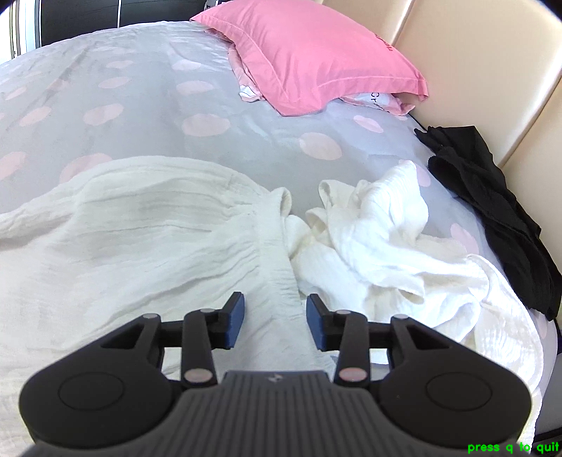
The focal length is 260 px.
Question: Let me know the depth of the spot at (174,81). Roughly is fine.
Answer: About 0.43 meters.

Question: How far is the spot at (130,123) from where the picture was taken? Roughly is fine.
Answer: About 0.32 meters.

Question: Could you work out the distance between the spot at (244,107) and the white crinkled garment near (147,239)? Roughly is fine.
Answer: About 0.31 meters.

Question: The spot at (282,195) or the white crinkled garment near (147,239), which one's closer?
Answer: The white crinkled garment near (147,239).

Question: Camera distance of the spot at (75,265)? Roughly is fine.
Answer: About 0.18 meters.

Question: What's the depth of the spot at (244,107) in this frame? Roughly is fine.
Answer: About 0.41 meters.

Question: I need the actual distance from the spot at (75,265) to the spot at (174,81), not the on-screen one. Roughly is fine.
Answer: About 0.42 meters.

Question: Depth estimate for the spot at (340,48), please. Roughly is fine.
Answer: About 0.45 meters.

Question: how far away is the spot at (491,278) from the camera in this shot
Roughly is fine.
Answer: About 0.19 meters.

